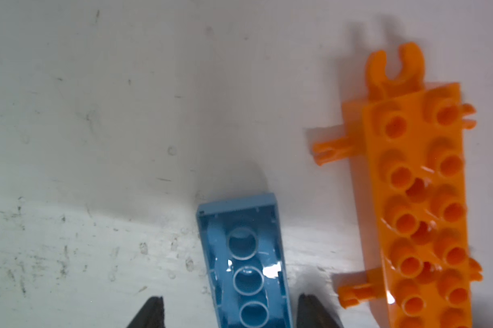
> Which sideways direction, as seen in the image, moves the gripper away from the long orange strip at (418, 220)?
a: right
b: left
b
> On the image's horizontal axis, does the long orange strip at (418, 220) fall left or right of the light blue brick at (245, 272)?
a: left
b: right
b
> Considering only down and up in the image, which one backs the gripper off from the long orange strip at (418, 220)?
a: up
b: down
b
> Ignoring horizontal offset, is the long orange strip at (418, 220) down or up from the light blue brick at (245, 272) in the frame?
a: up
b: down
a
